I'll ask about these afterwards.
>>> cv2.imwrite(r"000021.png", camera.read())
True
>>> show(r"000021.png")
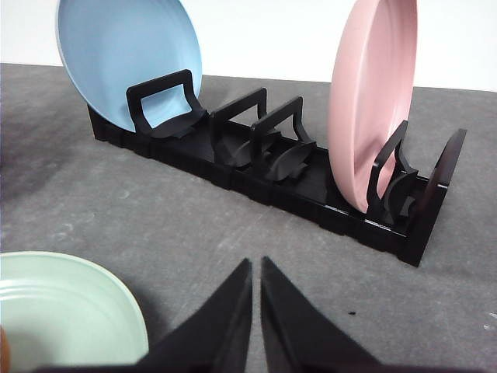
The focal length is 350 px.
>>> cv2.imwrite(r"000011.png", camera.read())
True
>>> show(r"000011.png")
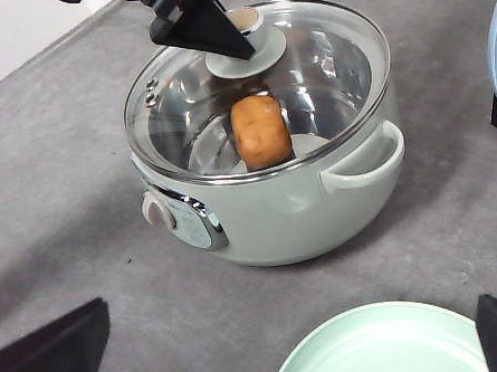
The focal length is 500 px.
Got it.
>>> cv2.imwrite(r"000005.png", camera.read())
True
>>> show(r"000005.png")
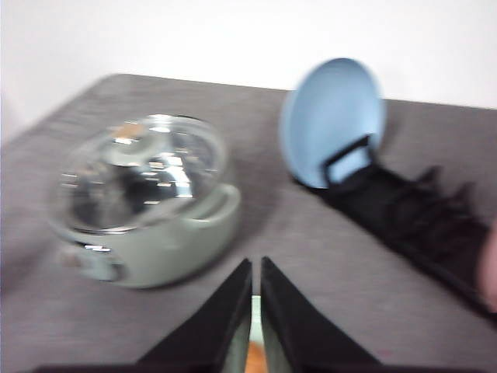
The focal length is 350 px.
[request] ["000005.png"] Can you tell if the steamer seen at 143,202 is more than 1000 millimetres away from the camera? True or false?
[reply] False.
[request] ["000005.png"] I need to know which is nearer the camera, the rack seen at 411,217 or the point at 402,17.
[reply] The rack seen at 411,217.
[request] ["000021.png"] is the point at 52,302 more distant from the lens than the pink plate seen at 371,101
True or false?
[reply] False.
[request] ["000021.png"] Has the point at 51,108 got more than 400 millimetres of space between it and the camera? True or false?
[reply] True.
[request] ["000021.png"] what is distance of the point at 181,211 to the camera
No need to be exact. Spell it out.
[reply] Three hundred thirty-six millimetres.
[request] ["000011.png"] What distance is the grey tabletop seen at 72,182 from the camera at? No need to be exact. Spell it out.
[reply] Six hundred forty-five millimetres.
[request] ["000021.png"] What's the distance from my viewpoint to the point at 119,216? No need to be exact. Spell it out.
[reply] Three hundred twenty-seven millimetres.
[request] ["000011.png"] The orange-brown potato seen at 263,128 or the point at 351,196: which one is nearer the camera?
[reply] The point at 351,196.
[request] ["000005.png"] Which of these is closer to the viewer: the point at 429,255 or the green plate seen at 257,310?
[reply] The green plate seen at 257,310.
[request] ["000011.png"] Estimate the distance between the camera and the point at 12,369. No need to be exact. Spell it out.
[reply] Ninety millimetres.
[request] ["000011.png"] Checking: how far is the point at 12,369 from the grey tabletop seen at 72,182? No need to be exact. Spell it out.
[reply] Five hundred eighty-three millimetres.
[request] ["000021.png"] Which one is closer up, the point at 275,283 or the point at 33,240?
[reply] The point at 275,283.
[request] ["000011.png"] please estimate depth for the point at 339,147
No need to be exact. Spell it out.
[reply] Three hundred seventy-three millimetres.
